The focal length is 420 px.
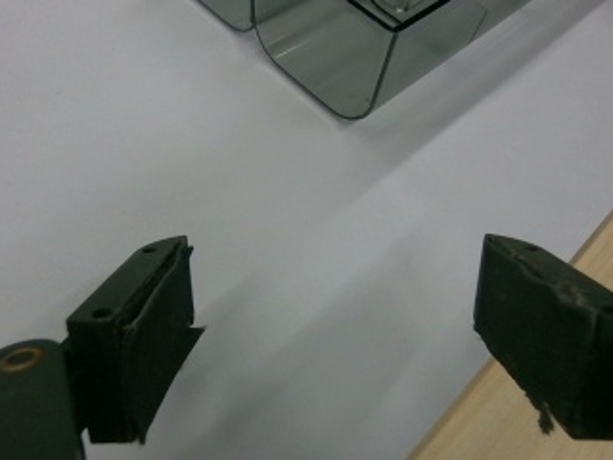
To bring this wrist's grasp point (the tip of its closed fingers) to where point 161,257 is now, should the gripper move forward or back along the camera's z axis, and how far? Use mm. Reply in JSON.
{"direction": "back", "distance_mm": 33}

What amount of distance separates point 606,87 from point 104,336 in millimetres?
210

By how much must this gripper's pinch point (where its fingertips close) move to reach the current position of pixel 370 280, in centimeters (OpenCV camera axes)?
(1.1, 0.8, 1.3)

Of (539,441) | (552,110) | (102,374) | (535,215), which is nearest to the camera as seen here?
(102,374)

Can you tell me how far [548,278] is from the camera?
0.073m

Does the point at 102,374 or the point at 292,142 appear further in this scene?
the point at 292,142

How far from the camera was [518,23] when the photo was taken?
19.2 cm

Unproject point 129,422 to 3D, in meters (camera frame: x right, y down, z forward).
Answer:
(-0.028, 0.030, 0.064)

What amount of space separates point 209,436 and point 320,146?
0.098 metres

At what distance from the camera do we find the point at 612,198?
0.149 metres

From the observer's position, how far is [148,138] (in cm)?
14.4

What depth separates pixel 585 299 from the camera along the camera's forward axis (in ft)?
0.216

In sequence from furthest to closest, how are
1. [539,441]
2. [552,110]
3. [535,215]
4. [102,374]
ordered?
1. [552,110]
2. [535,215]
3. [539,441]
4. [102,374]

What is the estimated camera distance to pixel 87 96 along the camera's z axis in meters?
0.151

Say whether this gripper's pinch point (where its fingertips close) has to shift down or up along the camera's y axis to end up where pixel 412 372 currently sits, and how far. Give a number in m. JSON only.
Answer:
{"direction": "down", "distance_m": 0.032}

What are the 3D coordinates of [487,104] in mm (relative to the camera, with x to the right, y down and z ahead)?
(72, -50, 166)

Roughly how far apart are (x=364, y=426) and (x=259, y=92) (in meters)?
0.120

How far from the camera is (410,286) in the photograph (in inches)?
5.00

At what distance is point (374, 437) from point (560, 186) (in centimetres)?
11.0

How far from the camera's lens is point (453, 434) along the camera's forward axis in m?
0.109

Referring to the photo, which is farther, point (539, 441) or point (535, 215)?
point (535, 215)

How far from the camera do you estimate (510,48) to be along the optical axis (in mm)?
183

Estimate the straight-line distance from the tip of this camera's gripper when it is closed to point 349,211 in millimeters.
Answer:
28

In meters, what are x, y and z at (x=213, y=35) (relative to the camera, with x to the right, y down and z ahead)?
(-0.039, -0.081, 0.171)

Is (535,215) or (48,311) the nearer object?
(48,311)

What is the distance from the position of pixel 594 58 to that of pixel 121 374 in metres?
0.222

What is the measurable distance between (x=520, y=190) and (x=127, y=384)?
0.138 m
